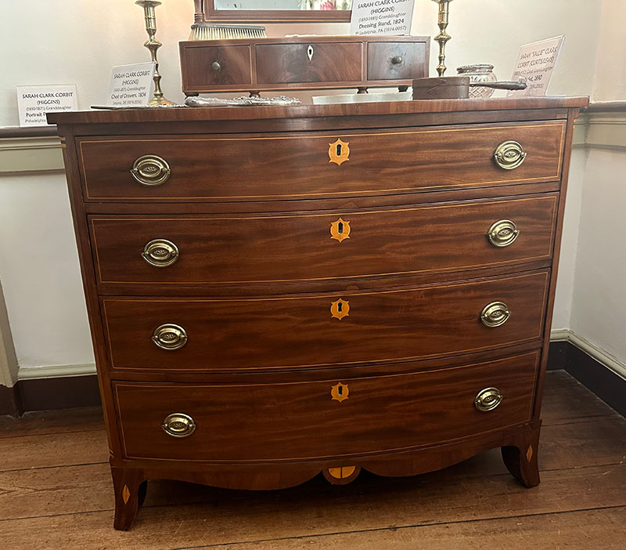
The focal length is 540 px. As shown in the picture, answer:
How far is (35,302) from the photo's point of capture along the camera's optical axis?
1.99m

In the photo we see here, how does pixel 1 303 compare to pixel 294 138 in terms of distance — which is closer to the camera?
pixel 294 138

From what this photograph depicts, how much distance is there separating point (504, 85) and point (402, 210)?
0.41 meters

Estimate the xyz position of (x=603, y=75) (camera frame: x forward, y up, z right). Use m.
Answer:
(1.93, 0.71, 1.03)

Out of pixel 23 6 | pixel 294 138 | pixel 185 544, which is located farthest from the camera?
pixel 23 6

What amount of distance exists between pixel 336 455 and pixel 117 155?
91 cm

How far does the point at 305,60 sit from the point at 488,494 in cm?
134

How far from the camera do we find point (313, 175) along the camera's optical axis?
120 cm

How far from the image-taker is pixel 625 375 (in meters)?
1.91

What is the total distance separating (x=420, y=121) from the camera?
1208mm

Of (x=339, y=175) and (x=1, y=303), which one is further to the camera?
(x=1, y=303)

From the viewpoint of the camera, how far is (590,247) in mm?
2084

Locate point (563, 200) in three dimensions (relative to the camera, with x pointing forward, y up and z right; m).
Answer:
(1.36, 0.19, 0.63)

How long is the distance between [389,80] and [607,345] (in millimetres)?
1291

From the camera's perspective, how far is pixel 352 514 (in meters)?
1.53

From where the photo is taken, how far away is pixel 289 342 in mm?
1313

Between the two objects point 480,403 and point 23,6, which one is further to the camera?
point 23,6

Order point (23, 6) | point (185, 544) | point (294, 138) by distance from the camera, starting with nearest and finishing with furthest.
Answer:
1. point (294, 138)
2. point (185, 544)
3. point (23, 6)

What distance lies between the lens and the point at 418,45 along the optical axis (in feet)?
5.16

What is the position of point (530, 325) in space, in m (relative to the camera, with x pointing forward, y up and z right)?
(1.44, -0.13, 0.58)

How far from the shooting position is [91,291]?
129 centimetres

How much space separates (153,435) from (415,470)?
0.70 meters

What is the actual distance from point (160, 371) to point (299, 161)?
0.62 metres
